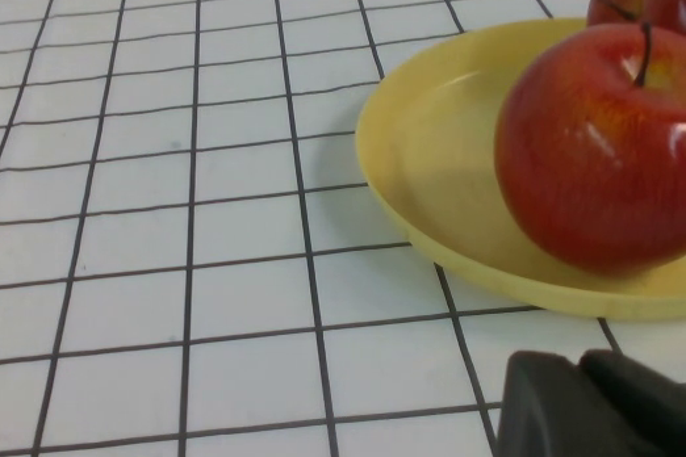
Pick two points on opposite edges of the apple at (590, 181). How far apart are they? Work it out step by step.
Physical size ~ 8.0 cm
Endpoints: (590, 28), (590, 271)
Apparent size = 271 - 28 = 243 px
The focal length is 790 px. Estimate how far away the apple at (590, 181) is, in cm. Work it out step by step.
Distance = focal length * physical size / apparent size = 790 * 8.0 / 243 = 26.0 cm
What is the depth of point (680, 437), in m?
0.09
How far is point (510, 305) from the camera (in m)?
0.28
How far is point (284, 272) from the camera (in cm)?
30.6
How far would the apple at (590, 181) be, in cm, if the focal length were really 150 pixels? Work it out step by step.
Distance = focal length * physical size / apparent size = 150 * 8.0 / 243 = 4.9 cm
